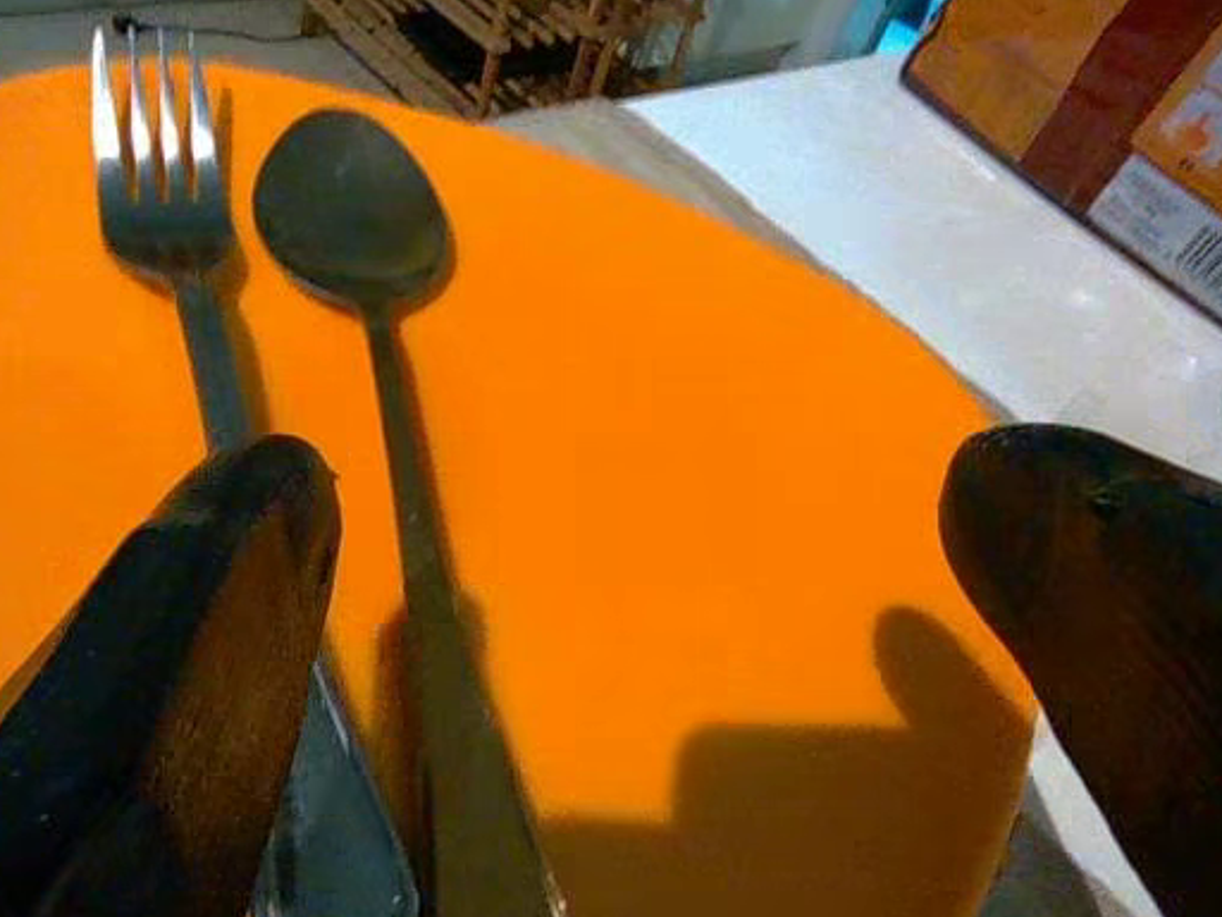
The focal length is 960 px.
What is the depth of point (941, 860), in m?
0.14
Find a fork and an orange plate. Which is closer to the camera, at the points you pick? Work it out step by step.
Fork: pixel (163, 216), depth ≈ 19.2 cm
Orange plate: pixel (762, 710), depth ≈ 14.9 cm
Depths: 14.9 < 19.2
Closer to the camera: orange plate
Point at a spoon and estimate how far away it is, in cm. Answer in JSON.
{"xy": [349, 213], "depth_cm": 20.5}
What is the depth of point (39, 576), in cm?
13.8
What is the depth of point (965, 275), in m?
0.29
